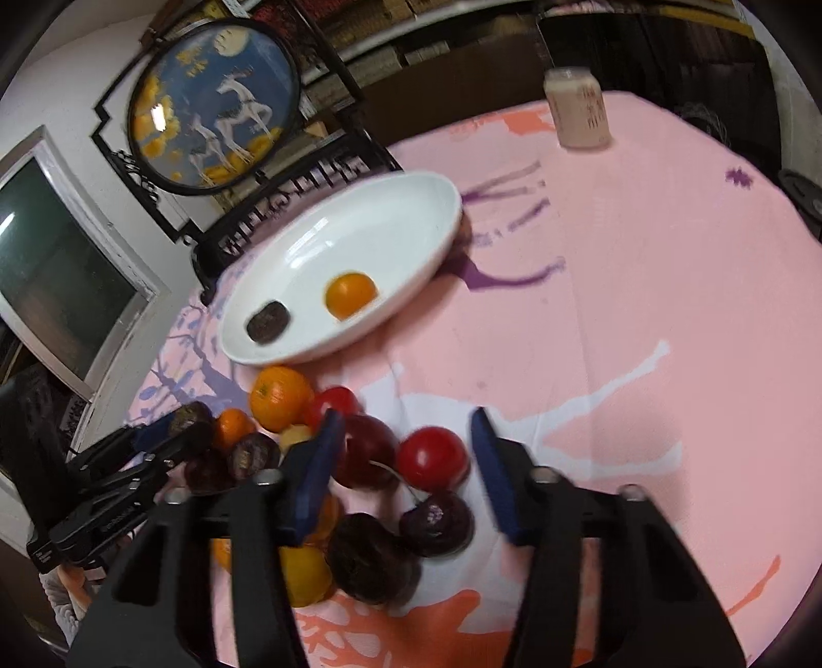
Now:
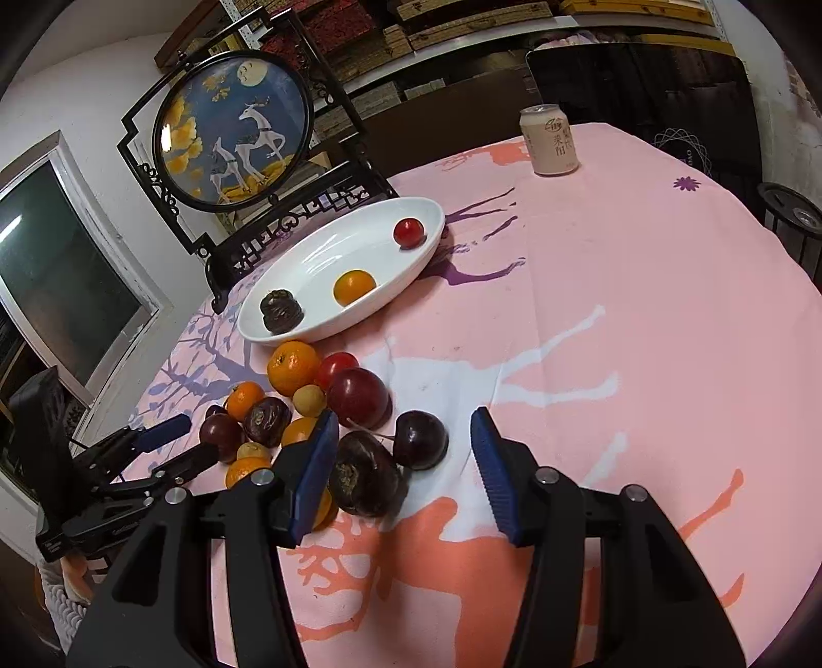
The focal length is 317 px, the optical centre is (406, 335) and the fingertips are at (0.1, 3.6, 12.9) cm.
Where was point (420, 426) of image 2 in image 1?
[438, 516]
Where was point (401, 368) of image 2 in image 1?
[411, 410]
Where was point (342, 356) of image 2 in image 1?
[337, 393]
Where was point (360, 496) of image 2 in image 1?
[363, 582]
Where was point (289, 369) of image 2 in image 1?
[273, 404]
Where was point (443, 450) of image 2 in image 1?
[466, 541]
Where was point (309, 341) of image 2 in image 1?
[297, 365]
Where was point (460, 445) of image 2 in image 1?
[484, 531]
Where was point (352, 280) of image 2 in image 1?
[347, 288]
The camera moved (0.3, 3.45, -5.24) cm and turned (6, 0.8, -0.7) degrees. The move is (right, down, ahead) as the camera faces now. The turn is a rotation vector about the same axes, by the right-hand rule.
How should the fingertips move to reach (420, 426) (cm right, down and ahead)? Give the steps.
In image 1: (438, 516)
Lens distortion: too large to triangulate
Depth ≈ 15.0 cm
Right of the camera = (x − centre x) × depth / focal length = (420 − 406) × 15.0 / 317 = 0.7 cm
Down from the camera = (y − centre y) × depth / focal length = (426 − 335) × 15.0 / 317 = 4.3 cm
Offset = (right, down, depth) − fingertips = (0.7, 4.3, 15.0) − (0.1, 3.6, 12.9) = (0.6, 0.7, 2.1) cm
Between the fingers? no
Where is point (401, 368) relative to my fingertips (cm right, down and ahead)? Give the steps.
In image 1: (411, 410)
Lens distortion: small
With the camera's turn undone = (411, 410) rotated by (-6, -0.8, 0.7) degrees = (406, 446)
Parallax in y = 446 − 368 = 78 px
Pixels from centre = 446 − 335 = 111 px
Depth = (focal length × move down − pixels from centre × move ahead) / parallax = (317 × 3.45 − 111 × (-5.24)) / 78 = (1093.65 − (-581.64)) / 78 = 1675.29 / 78 = 21.5 cm
Right of the camera = (x − centre x) × depth / focal length = (401 − 406) × 21.5 / 317 = -0.3 cm
Down from the camera = (y − centre y) × depth / focal length = (368 − 335) × 21.5 / 317 = 2.2 cm
Offset = (right, down, depth) − fingertips = (-0.3, 2.2, 21.5) − (0.1, 3.6, 12.9) = (-0.4, -1.4, 8.6) cm
Between the fingers? no
